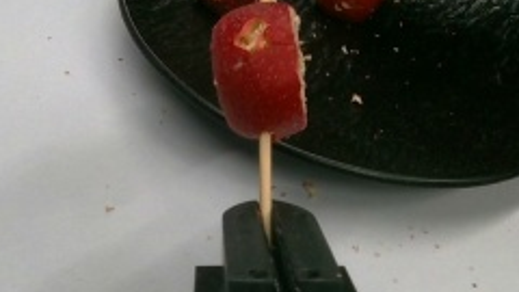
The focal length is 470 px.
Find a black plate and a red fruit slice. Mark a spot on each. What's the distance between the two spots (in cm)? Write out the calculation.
Black plate: pixel (459, 68), depth ≈ 21.4 cm
Red fruit slice: pixel (258, 65), depth ≈ 8.3 cm
Difference in the image plane ≈ 11.2 cm
Depth difference = 21.4 - 8.3 = 13.1 cm
Straight-line distance = sqrt(difference in the image plane^2 + depth difference^2) = sqrt(11.2^2 + 13.1^2) = 17.2 cm
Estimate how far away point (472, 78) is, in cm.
21.0
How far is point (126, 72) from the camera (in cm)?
19.4
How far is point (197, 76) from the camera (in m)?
0.17
